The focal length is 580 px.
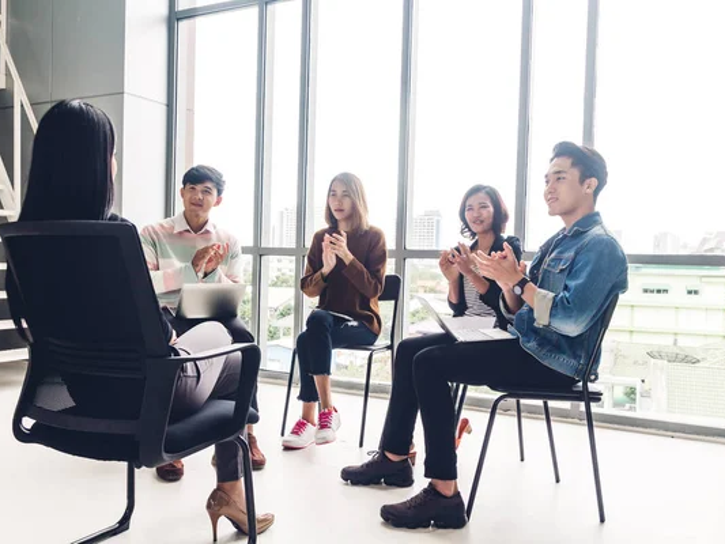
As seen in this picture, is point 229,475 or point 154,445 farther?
point 229,475

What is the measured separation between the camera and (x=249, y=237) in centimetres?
435

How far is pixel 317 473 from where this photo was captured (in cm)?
239

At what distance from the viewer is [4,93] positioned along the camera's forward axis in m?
4.76

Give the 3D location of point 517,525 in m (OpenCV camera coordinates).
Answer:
(0.52, 0.85, 1.95)

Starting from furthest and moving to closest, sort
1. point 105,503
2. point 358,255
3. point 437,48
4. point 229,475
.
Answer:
1. point 437,48
2. point 358,255
3. point 105,503
4. point 229,475

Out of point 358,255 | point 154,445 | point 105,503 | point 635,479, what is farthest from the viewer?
point 358,255

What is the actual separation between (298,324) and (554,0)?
262cm

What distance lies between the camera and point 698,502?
220 cm

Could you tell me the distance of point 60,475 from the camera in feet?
7.58

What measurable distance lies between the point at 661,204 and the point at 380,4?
2203 mm

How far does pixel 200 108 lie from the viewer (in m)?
4.64

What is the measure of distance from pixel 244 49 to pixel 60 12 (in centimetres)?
150

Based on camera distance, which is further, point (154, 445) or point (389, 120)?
point (389, 120)

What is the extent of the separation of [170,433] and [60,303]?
1.23 ft

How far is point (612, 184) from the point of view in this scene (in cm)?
330

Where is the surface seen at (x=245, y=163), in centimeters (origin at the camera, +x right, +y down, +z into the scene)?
(-88, -82, 439)

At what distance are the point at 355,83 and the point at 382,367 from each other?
6.41 ft

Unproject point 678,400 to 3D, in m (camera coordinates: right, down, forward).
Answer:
(1.70, 0.69, 3.18)

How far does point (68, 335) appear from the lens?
1.29 metres

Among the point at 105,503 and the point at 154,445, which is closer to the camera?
the point at 154,445

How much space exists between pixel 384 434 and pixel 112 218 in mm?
1275

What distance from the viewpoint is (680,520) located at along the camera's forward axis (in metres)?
2.03
